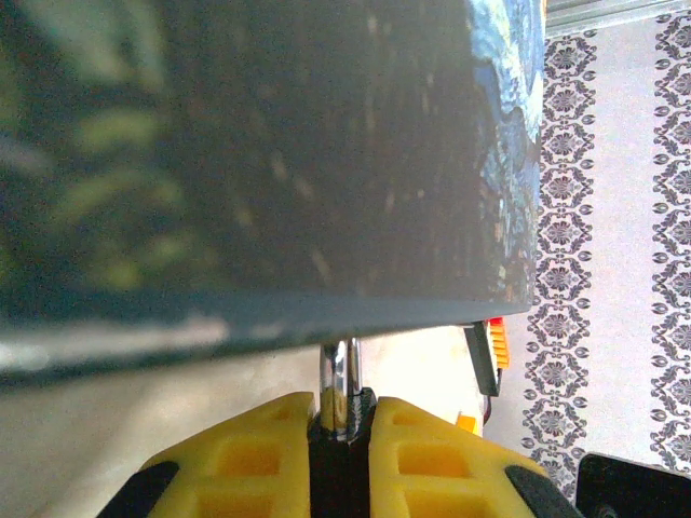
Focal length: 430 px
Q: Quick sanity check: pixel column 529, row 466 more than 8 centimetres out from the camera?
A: No
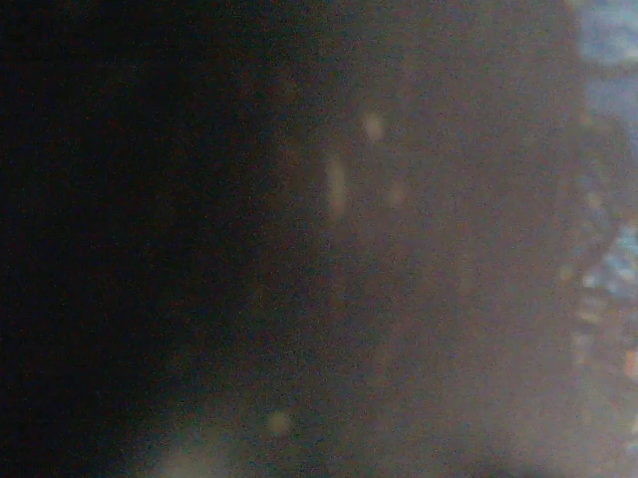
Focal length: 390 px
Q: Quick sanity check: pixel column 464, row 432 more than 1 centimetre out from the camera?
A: Yes
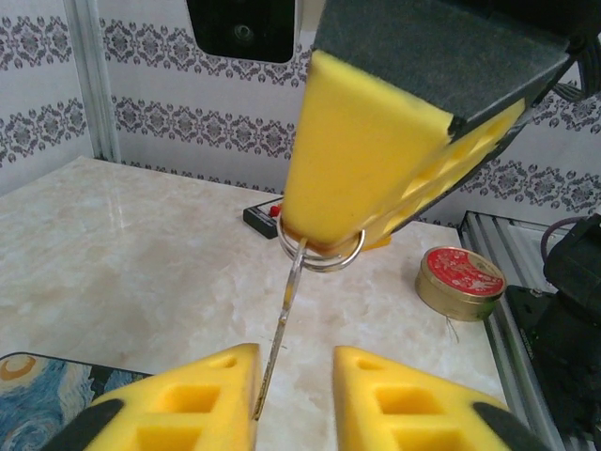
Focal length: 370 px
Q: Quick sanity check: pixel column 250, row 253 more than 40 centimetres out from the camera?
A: Yes
